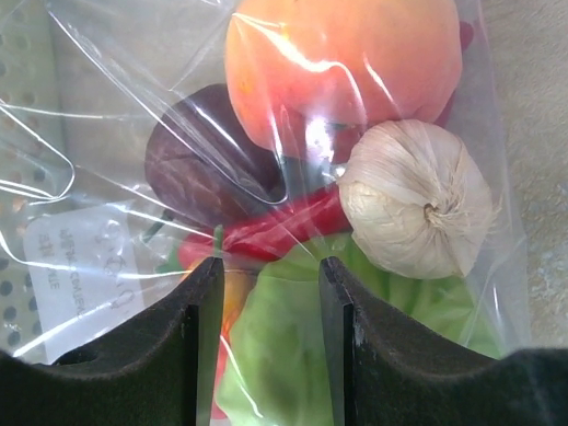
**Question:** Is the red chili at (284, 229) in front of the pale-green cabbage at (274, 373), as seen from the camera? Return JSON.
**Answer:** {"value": false}

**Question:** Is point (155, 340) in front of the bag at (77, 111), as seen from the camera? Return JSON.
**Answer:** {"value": true}

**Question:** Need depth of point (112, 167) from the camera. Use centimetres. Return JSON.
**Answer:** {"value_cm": 27.3}

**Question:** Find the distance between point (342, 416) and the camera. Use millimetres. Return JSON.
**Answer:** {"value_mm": 102}

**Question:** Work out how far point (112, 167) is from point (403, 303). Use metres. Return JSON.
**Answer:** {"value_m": 0.194}

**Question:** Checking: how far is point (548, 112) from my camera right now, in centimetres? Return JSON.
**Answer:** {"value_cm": 17.3}

